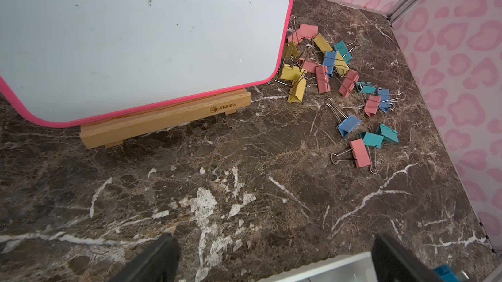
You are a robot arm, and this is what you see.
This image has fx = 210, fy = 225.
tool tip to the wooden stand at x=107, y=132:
0.212 metres.
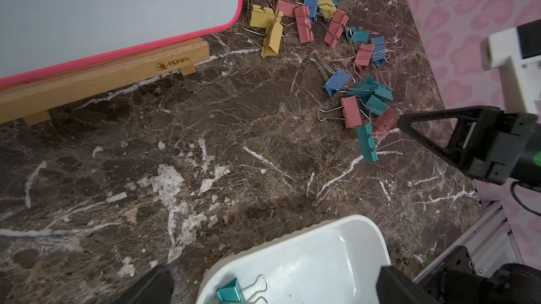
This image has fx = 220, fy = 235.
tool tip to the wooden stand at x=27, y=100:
0.230 metres.
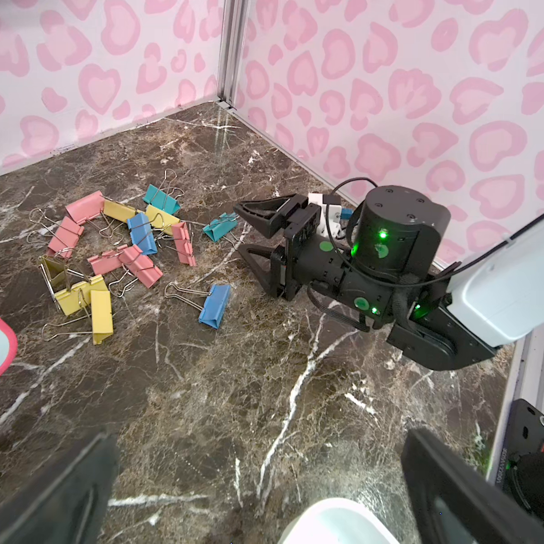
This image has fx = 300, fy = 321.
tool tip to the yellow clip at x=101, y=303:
0.297 metres.
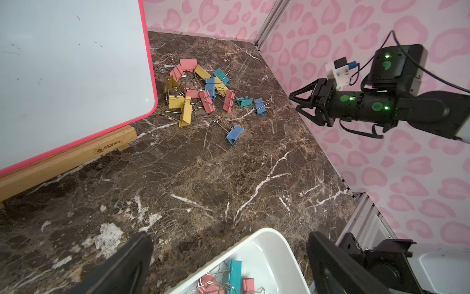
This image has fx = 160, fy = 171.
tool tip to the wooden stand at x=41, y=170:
0.244 metres.
